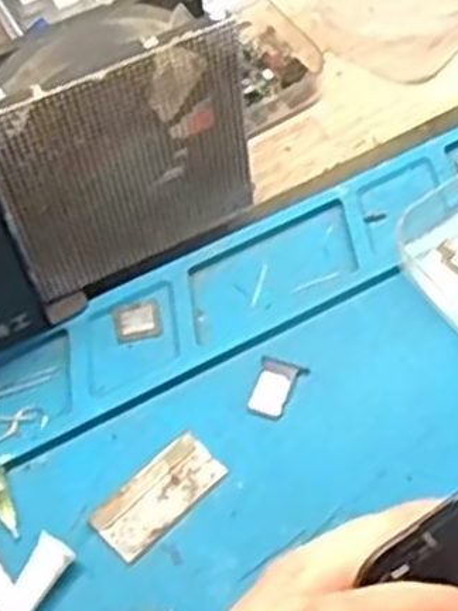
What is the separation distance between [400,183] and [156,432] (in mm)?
121

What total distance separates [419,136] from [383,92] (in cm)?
2.7

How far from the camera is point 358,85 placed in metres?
0.376

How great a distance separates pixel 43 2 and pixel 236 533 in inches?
9.74

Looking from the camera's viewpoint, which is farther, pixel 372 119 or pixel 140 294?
pixel 372 119

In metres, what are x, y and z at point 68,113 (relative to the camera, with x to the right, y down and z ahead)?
(-0.044, -0.053, 0.268)

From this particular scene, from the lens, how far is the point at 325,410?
0.295 metres

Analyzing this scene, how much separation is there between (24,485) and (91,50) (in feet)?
0.414

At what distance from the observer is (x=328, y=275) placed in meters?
0.321

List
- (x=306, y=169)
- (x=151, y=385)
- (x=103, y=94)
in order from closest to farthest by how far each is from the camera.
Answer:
(x=103, y=94) < (x=151, y=385) < (x=306, y=169)

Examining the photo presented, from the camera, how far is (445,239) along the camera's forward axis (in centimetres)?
31.8

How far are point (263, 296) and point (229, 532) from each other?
0.081m

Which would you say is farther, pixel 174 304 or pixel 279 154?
pixel 279 154

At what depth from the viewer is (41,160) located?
0.274 m

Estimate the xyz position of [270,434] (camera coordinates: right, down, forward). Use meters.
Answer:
(0.013, 0.039, 0.291)

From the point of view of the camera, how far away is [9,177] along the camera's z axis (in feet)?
0.893

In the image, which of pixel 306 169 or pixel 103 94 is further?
pixel 306 169

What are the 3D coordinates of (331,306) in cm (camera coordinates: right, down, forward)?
(3.3, 0.0, 31.3)

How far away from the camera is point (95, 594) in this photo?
27.2 cm

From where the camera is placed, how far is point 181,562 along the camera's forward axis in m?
0.273

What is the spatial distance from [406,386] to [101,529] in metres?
0.100

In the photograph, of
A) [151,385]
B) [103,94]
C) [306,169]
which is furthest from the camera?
[306,169]

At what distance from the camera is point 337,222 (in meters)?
0.331
